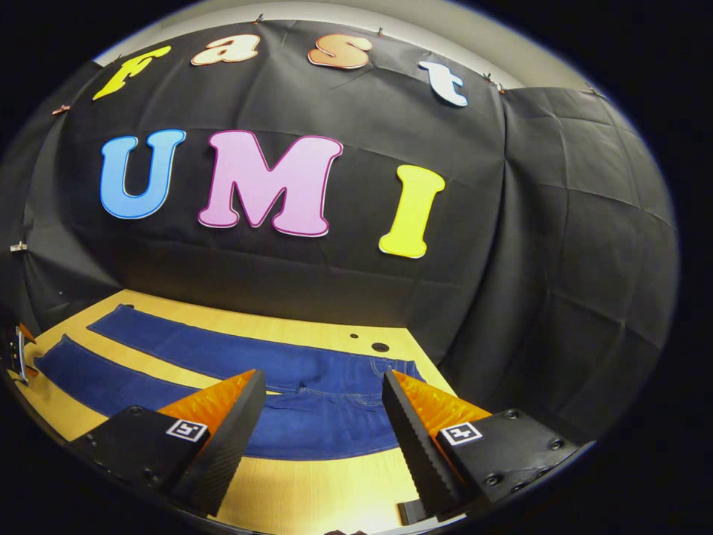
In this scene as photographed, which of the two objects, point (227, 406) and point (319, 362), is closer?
point (227, 406)

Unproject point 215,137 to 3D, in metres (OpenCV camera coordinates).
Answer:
(-0.354, -0.399, 0.457)

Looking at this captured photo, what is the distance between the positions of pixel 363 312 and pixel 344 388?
34.1cm

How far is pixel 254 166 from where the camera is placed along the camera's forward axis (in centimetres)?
51.2

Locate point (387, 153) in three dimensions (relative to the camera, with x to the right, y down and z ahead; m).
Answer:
(0.096, -0.359, 0.593)

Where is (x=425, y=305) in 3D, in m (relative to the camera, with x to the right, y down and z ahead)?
(0.252, 0.153, 0.820)

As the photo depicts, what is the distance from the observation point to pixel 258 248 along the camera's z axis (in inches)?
23.53

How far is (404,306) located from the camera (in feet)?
2.61

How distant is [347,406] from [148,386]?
40.3 centimetres

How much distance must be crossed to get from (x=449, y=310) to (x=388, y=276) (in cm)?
33.6

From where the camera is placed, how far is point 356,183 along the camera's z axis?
1.965ft

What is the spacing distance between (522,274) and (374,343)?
1.952 ft

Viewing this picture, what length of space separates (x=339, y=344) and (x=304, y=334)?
0.11 m

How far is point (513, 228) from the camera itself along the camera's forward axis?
2.437 ft

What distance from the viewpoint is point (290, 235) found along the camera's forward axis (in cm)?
60.4

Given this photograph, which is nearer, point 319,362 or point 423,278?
point 319,362

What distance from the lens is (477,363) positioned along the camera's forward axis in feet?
2.59

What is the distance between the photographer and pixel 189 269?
0.57m

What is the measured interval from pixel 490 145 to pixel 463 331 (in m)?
0.84

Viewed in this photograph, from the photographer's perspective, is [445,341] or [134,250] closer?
[134,250]

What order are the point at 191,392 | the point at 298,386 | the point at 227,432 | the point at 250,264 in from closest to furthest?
the point at 227,432 → the point at 191,392 → the point at 298,386 → the point at 250,264

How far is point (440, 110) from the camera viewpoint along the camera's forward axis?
0.59 meters

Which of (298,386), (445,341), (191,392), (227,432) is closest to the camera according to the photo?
(227,432)
